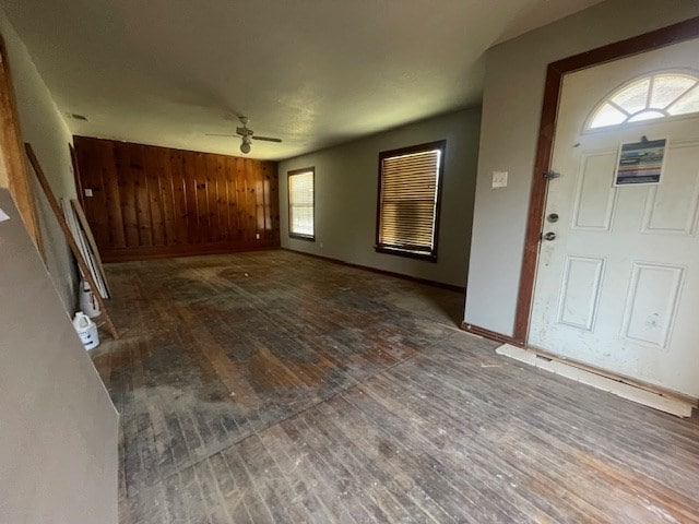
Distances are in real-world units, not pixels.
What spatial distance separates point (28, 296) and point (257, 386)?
3.91ft

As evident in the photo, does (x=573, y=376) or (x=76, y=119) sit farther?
(x=76, y=119)

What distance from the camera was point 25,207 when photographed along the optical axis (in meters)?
1.80

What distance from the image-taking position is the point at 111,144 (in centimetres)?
557

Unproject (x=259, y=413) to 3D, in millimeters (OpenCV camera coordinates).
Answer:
(-510, 856, 1601)

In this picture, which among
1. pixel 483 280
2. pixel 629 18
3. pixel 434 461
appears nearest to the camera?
pixel 434 461

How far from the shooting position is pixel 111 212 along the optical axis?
571 cm

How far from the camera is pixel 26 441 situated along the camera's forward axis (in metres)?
0.74

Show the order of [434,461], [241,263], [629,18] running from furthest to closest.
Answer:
[241,263]
[629,18]
[434,461]

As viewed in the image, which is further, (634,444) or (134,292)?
(134,292)

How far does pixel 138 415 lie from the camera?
157 cm

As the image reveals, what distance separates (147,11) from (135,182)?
16.7 feet

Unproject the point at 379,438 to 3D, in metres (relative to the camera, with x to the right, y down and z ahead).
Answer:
(0.15, 0.90, 1.44)

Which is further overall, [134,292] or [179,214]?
[179,214]

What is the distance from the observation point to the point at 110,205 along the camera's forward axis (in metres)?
5.69

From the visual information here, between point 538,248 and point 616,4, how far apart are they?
1.58 m

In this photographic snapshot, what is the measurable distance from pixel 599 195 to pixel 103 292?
5039 mm

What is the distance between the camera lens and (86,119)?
4.20 meters

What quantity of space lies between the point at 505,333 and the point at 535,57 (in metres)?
2.20

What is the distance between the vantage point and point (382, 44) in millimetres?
2230

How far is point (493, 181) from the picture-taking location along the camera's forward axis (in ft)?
8.02

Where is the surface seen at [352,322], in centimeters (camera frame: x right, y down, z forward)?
(3, 63, 293)

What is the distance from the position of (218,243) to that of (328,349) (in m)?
5.76
